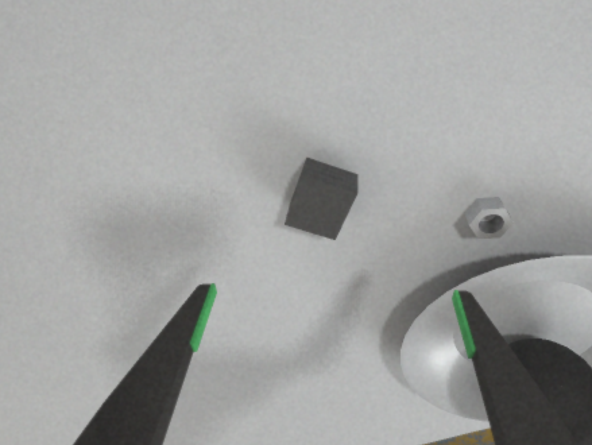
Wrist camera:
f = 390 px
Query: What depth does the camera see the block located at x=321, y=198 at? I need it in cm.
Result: 18.3 cm
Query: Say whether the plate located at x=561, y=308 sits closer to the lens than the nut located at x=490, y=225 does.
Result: no
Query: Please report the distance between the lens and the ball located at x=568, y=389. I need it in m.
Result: 0.197 m
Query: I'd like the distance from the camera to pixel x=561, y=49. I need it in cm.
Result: 14.1 cm
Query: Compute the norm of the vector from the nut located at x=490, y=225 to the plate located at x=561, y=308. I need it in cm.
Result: 8.6 cm
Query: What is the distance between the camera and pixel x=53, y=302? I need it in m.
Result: 0.289 m
